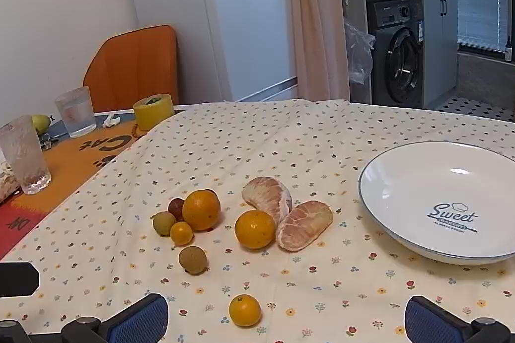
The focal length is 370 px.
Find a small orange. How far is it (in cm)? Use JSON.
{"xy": [256, 227], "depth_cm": 35.0}
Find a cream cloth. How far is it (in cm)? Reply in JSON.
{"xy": [328, 337], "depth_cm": 27.1}
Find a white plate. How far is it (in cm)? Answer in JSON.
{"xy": [454, 202], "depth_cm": 37.8}
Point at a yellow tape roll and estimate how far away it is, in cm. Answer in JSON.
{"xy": [151, 110], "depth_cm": 66.8}
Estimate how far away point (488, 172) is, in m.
0.39
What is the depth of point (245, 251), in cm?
36.6
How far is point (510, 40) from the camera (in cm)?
217.3
